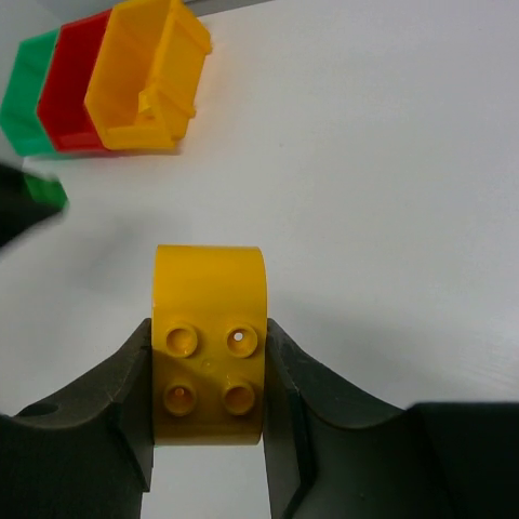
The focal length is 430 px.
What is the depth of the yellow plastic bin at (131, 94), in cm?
54.7
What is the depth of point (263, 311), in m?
0.119
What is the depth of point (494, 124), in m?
0.330
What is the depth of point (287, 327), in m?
0.393
